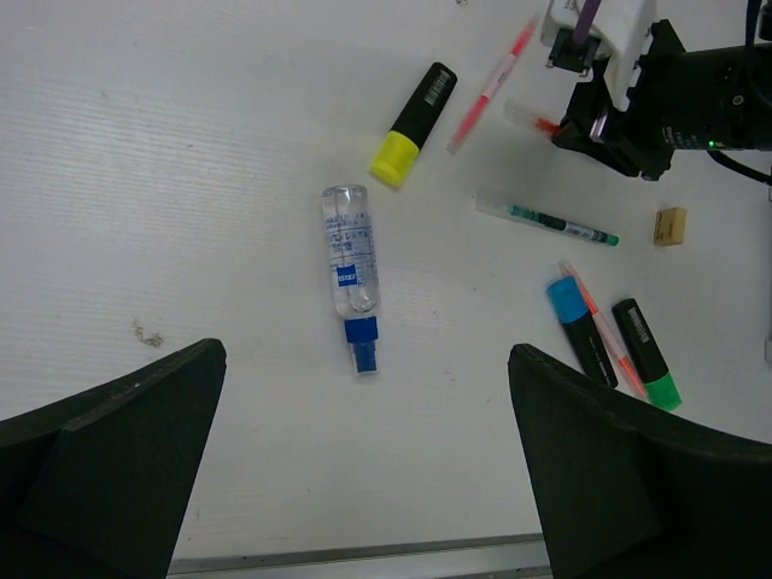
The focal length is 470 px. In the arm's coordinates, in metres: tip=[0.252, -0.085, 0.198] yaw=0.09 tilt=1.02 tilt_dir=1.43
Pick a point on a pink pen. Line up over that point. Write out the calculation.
Pink pen: pixel (508, 63)
Spot straight below the gripper: (280, 344)
Error right in the image ≈ 0.178 m
Error up in the image ≈ 0.233 m
Image right, in the arm's axes = (cos(yaw), sin(yaw)) = (cos(0.09), sin(0.09)) = (0.996, 0.090)
Image up, in the arm's axes = (-sin(yaw), cos(yaw)) = (-0.090, 0.996)
Move = error right × image right + error up × image up = 0.178 × (0.996, 0.090) + 0.233 × (-0.090, 0.996) = (0.156, 0.248) m
Target = tip + move = (0.252, -0.085) + (0.156, 0.248) = (0.408, 0.163) m
Length of the move = √(0.156² + 0.248²) = 0.293 m
Already lined up (within 0.02 m)? 0.293 ≥ 0.02, so no
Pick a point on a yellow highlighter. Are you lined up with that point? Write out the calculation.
Yellow highlighter: pixel (392, 163)
Spot straight below the gripper: (280, 344)
Error right in the image ≈ 0.074 m
Error up in the image ≈ 0.131 m
Image right, in the arm's axes = (cos(yaw), sin(yaw)) = (cos(0.09), sin(0.09)) = (0.996, 0.090)
Image up, in the arm's axes = (-sin(yaw), cos(yaw)) = (-0.090, 0.996)
Move = error right × image right + error up × image up = 0.074 × (0.996, 0.090) + 0.131 × (-0.090, 0.996) = (0.062, 0.137) m
Target = tip + move = (0.252, -0.085) + (0.062, 0.137) = (0.314, 0.052) m
Length of the move = √(0.062² + 0.137²) = 0.150 m
Lined up (within 0.02 m)? 0.150 ≥ 0.02, so no
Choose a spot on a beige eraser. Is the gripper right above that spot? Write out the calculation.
Beige eraser: pixel (671, 220)
Spot straight below the gripper: (280, 344)
Error right in the image ≈ 0.341 m
Error up in the image ≈ 0.113 m
Image right, in the arm's axes = (cos(yaw), sin(yaw)) = (cos(0.09), sin(0.09)) = (0.996, 0.090)
Image up, in the arm's axes = (-sin(yaw), cos(yaw)) = (-0.090, 0.996)
Move = error right × image right + error up × image up = 0.341 × (0.996, 0.090) + 0.113 × (-0.090, 0.996) = (0.329, 0.143) m
Target = tip + move = (0.252, -0.085) + (0.329, 0.143) = (0.581, 0.058) m
Length of the move = √(0.329² + 0.143²) = 0.359 m
Lined up (within 0.02 m)? 0.359 ≥ 0.02, so no
